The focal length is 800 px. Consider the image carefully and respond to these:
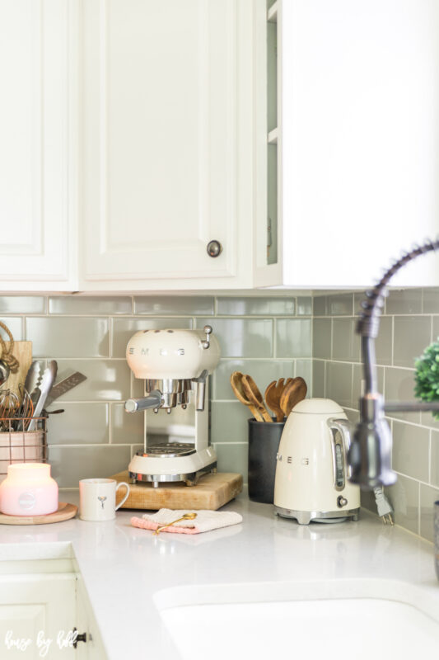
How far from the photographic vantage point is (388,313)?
1.76m

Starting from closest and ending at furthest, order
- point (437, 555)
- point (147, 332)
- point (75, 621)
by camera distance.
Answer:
point (437, 555)
point (75, 621)
point (147, 332)

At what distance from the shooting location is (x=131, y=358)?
1930 millimetres

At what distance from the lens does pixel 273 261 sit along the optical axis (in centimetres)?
156

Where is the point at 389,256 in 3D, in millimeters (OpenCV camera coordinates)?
(323, -138, 1510)

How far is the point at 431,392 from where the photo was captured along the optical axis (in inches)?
46.7

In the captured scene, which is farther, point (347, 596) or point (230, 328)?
point (230, 328)

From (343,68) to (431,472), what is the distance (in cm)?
81

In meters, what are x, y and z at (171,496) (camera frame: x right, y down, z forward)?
(-0.11, 0.39, 1.87)

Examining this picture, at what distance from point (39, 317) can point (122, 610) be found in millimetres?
1127

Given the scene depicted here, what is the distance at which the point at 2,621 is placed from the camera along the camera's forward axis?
1552 millimetres

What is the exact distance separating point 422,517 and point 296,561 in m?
0.31

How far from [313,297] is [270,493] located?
1.94 ft

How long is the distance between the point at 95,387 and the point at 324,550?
88 centimetres

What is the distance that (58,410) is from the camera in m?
2.16

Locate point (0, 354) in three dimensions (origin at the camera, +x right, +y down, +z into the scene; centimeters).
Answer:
(-59, 7, 214)

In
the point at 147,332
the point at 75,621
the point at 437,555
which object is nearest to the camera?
the point at 437,555

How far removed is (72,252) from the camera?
189 cm

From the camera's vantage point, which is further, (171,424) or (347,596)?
(171,424)

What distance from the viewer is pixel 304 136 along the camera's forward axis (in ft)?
4.91

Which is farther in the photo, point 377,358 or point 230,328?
point 230,328

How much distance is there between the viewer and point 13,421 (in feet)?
6.66

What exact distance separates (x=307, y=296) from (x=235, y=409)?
38 centimetres
